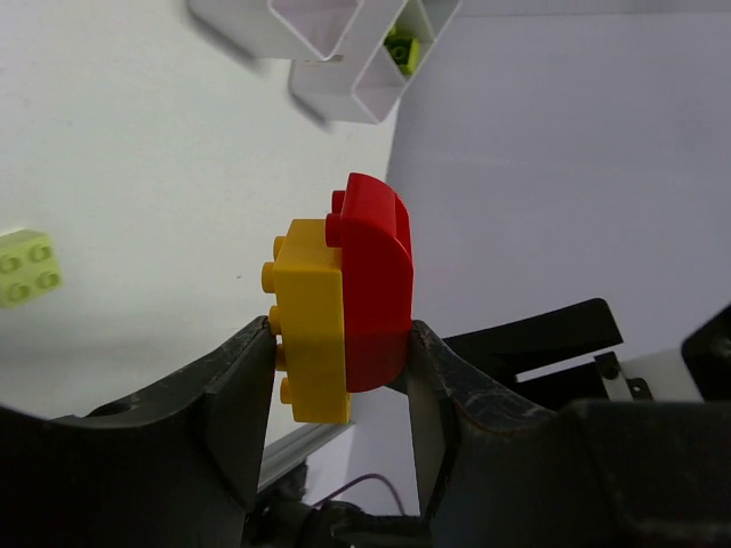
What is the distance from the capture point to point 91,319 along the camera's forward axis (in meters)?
0.296

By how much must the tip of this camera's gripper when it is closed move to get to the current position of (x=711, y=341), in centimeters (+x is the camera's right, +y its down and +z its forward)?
(14.9, 0.9, 3.1)

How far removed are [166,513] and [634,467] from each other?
64 millimetres

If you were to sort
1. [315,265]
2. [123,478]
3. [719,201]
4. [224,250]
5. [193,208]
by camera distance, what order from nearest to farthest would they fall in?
[123,478] < [315,265] < [193,208] < [224,250] < [719,201]

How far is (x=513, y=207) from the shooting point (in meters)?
0.735

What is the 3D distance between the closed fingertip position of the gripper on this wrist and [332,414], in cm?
3.1

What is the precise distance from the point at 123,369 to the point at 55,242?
0.110m

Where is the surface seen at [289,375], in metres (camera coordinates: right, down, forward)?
(-0.021, 0.031, 0.141)

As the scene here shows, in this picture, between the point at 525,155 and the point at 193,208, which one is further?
the point at 525,155

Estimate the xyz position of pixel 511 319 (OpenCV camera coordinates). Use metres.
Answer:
(0.252, 0.067, 0.732)

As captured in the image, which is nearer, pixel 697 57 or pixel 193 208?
pixel 193 208

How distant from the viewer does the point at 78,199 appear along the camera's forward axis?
27.1cm

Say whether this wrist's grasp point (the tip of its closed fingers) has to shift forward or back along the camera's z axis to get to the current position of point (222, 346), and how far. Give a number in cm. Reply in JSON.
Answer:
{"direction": "back", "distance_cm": 3.6}

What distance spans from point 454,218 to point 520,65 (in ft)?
0.896

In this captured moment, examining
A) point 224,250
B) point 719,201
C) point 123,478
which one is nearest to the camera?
point 123,478

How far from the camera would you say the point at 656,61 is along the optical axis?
668mm

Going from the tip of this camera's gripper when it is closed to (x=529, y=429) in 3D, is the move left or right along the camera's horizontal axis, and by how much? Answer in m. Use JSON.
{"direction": "right", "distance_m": 0.021}

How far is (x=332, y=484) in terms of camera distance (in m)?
0.789

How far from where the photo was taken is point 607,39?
0.693 metres

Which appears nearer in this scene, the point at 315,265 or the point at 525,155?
the point at 315,265

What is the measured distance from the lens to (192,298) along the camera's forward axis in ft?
1.246

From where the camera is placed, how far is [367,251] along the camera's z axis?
11.8cm

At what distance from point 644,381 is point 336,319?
150 mm

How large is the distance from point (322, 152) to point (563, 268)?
427 millimetres

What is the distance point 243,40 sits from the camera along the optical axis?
14.00 inches

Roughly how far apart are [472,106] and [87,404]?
708 millimetres

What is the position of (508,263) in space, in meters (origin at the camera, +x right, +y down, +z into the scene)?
(0.250, -0.025, 0.736)
